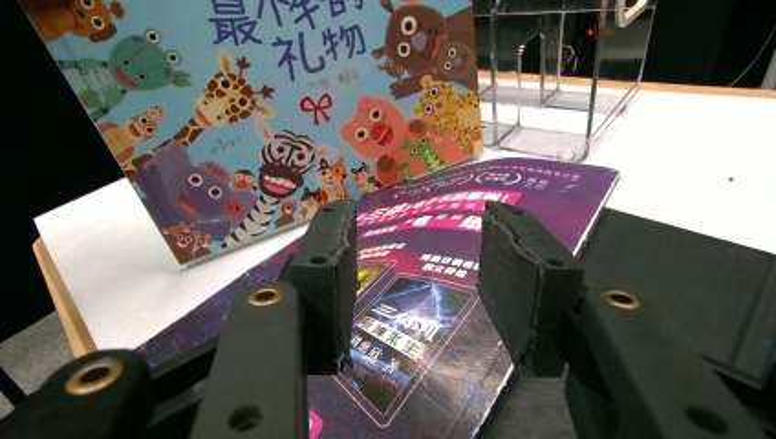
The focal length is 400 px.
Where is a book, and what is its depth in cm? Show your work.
Pixel: (269, 107)
Edge pixels: (99, 131), (480, 131)
Size in the image = 480 − 99 = 381 px
Real size ≈ 27.5 cm
Distance = focal length × real size ÷ size in the image = 400 × 27.5 ÷ 381 = 28.9 cm
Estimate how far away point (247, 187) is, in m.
0.293
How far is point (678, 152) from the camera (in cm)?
30.9
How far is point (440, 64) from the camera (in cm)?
29.9
